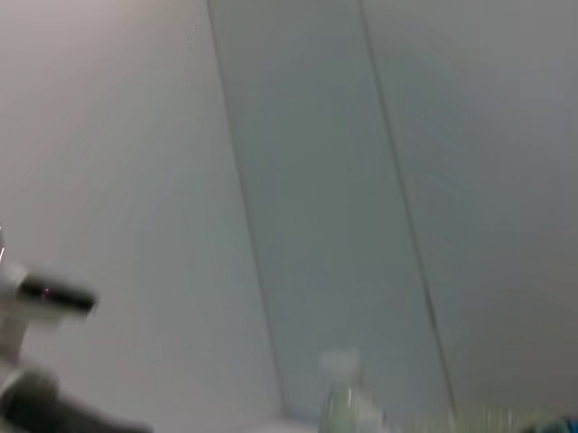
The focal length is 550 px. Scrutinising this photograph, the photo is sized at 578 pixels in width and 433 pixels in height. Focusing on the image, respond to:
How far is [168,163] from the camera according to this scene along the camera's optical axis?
0.934 metres

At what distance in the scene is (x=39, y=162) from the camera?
819 millimetres

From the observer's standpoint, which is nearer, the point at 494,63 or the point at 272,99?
the point at 494,63

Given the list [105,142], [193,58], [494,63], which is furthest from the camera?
[193,58]

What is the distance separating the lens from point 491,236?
1.936ft

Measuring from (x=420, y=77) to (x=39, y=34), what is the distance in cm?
58.8

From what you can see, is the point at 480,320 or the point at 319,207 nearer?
the point at 480,320

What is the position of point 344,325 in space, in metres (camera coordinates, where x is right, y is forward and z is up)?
(0.074, 0.814, -0.160)

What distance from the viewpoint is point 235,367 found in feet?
3.095

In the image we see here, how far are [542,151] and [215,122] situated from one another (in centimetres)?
61.7

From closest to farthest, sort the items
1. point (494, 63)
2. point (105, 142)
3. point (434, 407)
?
point (494, 63) < point (434, 407) < point (105, 142)

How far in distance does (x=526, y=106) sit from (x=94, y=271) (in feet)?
2.087

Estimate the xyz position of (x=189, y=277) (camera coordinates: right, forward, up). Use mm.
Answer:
(-177, 920, -100)

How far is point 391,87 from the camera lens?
0.689 metres

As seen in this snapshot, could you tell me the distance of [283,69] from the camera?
877mm

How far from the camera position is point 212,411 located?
2.979 feet

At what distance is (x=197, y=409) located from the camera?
894mm

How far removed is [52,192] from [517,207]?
64.3cm

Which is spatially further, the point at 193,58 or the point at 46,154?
the point at 193,58

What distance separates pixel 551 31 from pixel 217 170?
61.1 centimetres

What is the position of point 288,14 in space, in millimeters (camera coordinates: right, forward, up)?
(-10, 850, 314)

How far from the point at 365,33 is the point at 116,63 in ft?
1.423

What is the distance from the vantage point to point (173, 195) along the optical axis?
930mm
